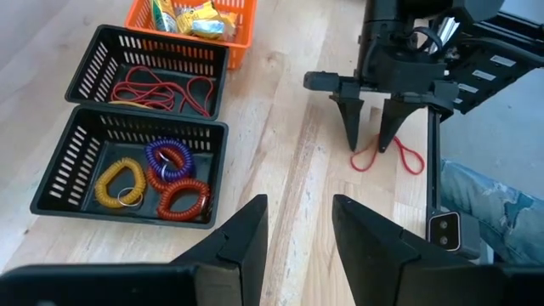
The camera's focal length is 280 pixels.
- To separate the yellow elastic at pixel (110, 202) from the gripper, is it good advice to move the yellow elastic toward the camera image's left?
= yes
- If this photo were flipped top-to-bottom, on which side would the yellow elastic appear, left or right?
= left
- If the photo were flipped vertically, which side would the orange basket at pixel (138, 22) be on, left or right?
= left
